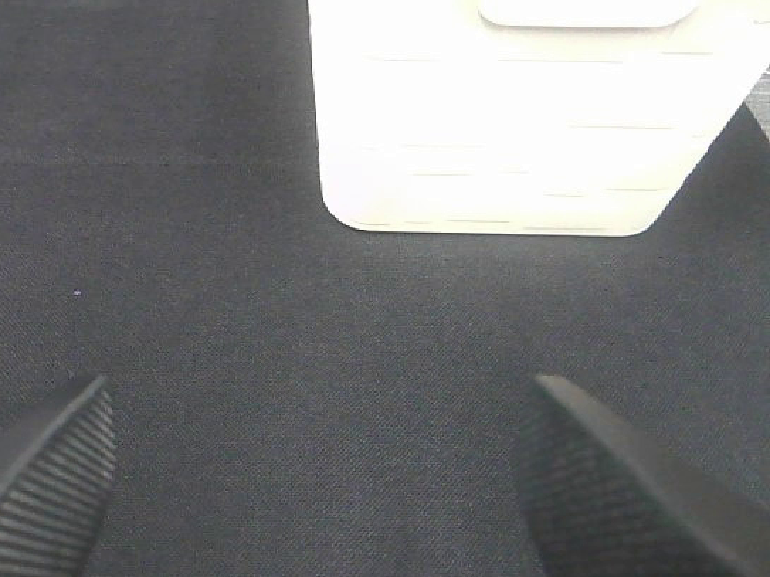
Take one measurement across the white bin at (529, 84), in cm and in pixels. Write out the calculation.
True size: about 21.0 cm
Edge pixels: (314, 81), (756, 81)
Size in pixels = 756 - 314 = 442 px
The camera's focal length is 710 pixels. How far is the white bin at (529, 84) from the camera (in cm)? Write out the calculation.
Distance = focal length * true size / size in pixels = 710 * 21.0 / 442 = 33.7 cm
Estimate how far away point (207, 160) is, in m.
0.49
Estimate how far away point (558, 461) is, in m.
0.10
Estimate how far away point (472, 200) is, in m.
0.42
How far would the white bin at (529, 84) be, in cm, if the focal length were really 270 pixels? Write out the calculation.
Distance = focal length * true size / size in pixels = 270 * 21.0 / 442 = 12.8 cm
